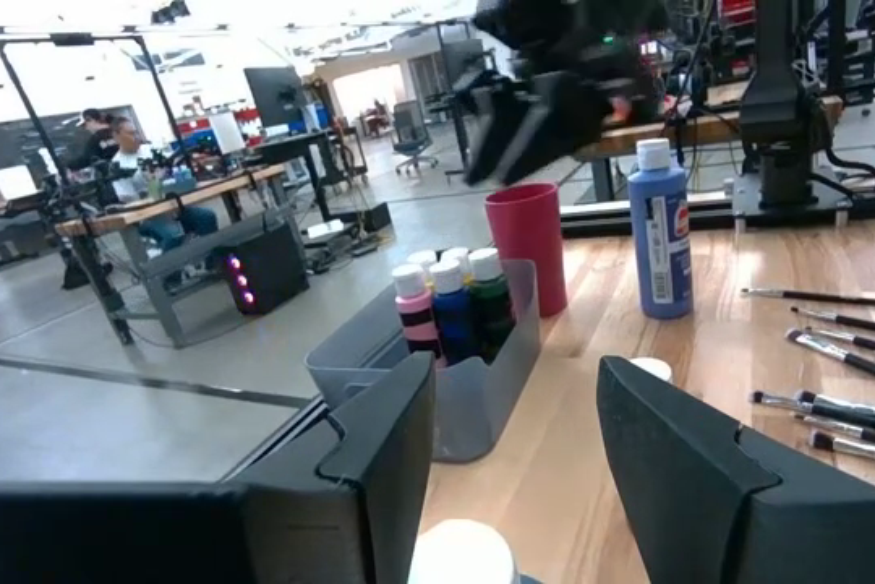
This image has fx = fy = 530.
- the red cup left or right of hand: right
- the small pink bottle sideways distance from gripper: left: 0.06 meters
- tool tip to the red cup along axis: 0.41 meters
